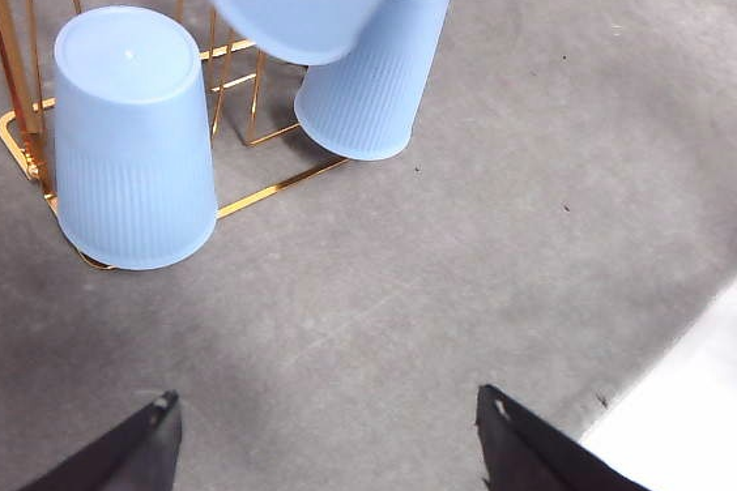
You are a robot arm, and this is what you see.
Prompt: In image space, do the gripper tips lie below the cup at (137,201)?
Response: Yes.

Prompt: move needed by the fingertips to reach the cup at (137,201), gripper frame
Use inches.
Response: Left: 3.5 inches, then up: 0.1 inches, then forward: 6.3 inches.

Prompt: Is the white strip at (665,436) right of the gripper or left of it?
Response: Right.

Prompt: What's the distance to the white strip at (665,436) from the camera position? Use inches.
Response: 15.7 inches.

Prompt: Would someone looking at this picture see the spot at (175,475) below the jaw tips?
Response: Yes.

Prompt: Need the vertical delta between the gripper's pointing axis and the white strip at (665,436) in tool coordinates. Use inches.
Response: Down: 7.0 inches.

